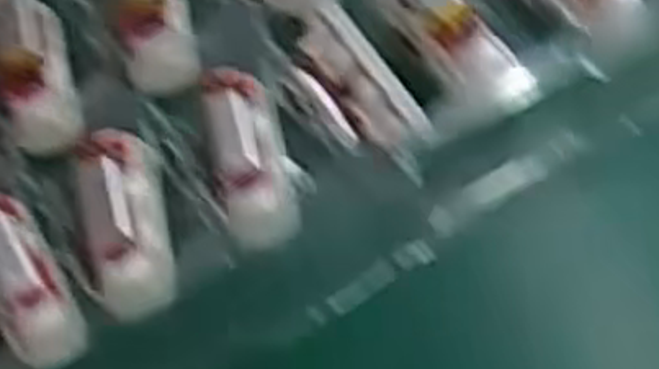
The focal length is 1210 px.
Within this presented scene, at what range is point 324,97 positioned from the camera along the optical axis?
0.401m

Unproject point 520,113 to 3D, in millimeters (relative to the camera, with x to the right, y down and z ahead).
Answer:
(61, -23, 382)

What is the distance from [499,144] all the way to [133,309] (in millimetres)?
125

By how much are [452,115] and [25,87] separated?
14.2cm

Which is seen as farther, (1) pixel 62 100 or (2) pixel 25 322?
(1) pixel 62 100

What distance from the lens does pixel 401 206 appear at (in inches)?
14.52

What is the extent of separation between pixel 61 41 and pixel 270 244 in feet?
0.375

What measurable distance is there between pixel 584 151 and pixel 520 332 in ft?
0.241

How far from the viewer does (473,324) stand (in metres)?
0.425

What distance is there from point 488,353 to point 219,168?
125 mm

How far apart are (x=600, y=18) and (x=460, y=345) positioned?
124mm

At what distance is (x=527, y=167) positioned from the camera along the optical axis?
0.390 m

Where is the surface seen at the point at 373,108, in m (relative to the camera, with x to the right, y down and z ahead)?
(0.014, -0.024, 0.390)

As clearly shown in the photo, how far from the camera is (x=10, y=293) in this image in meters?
0.365

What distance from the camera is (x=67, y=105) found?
404 millimetres

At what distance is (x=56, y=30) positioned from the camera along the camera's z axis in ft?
1.408

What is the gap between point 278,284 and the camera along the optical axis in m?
0.374

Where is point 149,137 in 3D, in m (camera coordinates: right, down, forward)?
(-0.058, -0.015, 0.402)

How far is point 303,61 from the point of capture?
40.4 cm

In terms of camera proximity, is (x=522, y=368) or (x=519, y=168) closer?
(x=519, y=168)

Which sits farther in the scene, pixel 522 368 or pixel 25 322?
pixel 522 368
